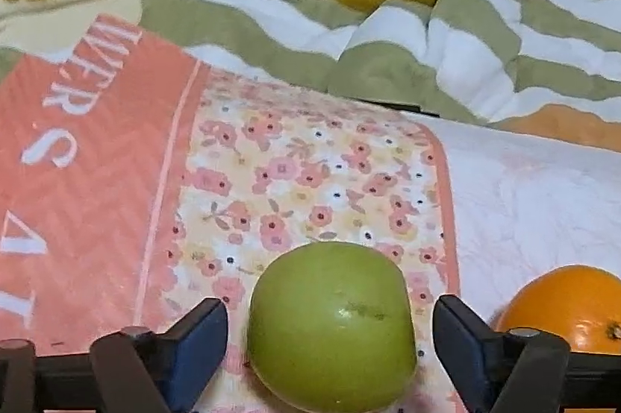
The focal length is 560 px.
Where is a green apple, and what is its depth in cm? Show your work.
Location: (331, 341)
Opposite edges: (248, 329), (413, 329)
Size in pixels = 413 - 248 = 165 px
Actual size ~ 4.5 cm
Distance from the camera = focal length * actual size / size in pixels = 560 * 4.5 / 165 = 15.3 cm
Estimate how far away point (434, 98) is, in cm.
49.6
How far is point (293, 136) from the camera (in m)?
0.228
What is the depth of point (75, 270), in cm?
16.7
